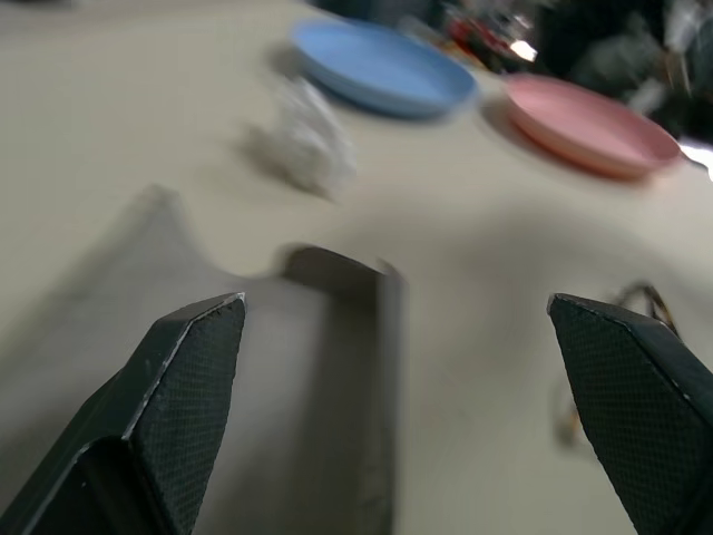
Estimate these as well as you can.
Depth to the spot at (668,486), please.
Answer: It's 6.3 cm away.
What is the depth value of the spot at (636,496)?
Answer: Roughly 7.0 cm.
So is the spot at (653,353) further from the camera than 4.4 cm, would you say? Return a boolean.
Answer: true
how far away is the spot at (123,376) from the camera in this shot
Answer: The camera is 6.4 cm from the spot at (123,376).
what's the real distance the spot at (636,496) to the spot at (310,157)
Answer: 23.5 cm or so.
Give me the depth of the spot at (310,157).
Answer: Somewhere near 26.7 cm.
